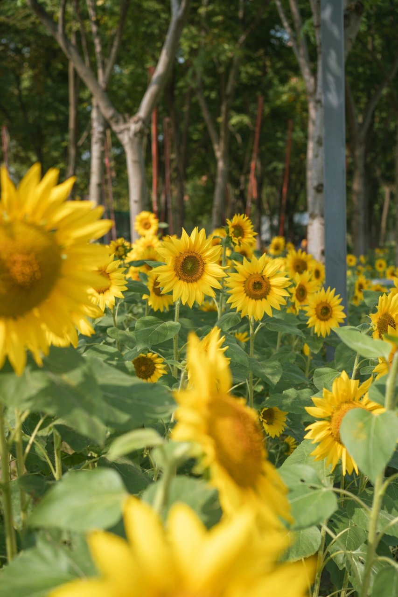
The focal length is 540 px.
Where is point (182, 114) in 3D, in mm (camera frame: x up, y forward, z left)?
(6440, 18797, 571)

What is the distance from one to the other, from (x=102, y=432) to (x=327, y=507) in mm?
484

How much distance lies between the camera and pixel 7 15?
39.4 ft

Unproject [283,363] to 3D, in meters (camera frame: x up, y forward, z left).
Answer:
(-0.33, 2.74, -0.43)

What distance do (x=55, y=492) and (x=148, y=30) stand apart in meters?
12.1

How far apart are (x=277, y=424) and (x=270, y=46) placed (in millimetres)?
13373

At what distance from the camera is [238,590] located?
0.65 m

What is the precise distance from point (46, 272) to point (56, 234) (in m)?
0.08

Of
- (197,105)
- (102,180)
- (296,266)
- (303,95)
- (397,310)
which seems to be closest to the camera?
(397,310)

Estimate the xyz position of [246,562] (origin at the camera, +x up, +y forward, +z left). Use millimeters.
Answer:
(-331, 672, -60)

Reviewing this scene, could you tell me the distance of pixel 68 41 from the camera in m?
7.59

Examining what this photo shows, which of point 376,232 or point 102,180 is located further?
point 376,232

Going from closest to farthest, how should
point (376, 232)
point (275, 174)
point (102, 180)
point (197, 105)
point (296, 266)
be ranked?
1. point (296, 266)
2. point (102, 180)
3. point (197, 105)
4. point (275, 174)
5. point (376, 232)

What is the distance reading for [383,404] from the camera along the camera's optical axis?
123 centimetres

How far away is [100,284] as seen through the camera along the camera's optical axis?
1.08 meters

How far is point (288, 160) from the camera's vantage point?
1112 centimetres

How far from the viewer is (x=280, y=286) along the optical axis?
9.14 ft

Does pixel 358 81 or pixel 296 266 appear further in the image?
pixel 358 81

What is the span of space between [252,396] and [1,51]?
573 inches

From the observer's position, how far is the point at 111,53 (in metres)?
8.71

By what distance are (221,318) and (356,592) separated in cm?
128

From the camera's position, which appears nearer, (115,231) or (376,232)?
(115,231)

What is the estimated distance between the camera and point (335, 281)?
152 inches
